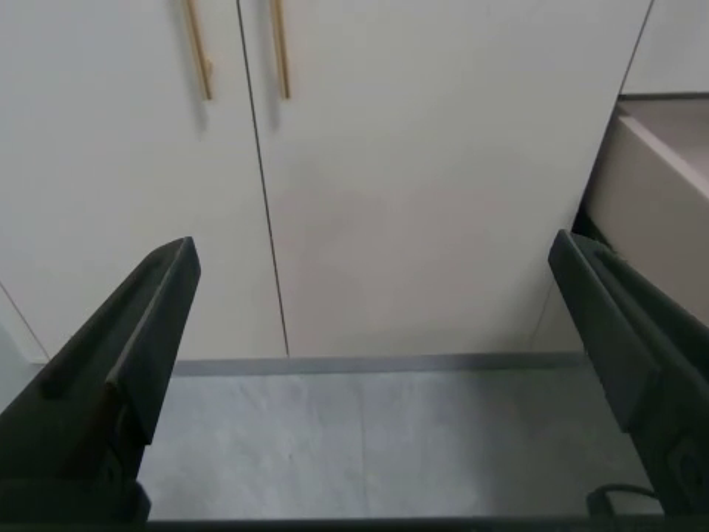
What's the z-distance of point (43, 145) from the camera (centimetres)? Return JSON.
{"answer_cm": 52.1}
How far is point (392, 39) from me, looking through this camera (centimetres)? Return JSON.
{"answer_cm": 47.1}
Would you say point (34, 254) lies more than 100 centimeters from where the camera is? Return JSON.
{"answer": false}
